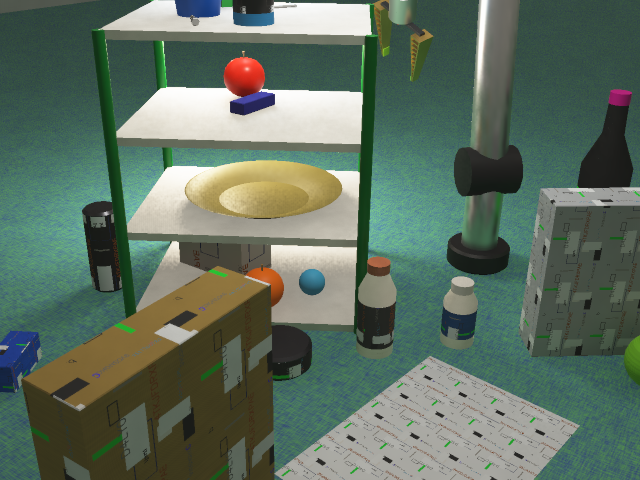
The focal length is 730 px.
Q1. how far away is the plate near column 263, row 189 from the camera in this shot
Roughly is fine.
A1. about 1116 millimeters

Q2. The bottle near column 376, row 310: less than 600 millimeters from camera? Write 1 for yes and 0 for no.
A2. 0

Q3. please estimate depth for the box near column 18, row 358
Roughly is fine.
A3. about 898 millimeters

Q4. need distance the bottle near column 376, row 310 to the plate near column 263, row 189
Roughly is fine.
A4. about 293 millimeters

Q5. Point column 193, row 206 — depth? Roughly is fine.
A5. about 1063 millimeters

Q6. Find the depth of point column 580, row 123. Roughly is fine.
A6. about 1985 millimeters

Q7. Is point column 365, row 126 in excess of 400 millimeters from the lens? Write 1 for yes and 0 for no.
A7. 1

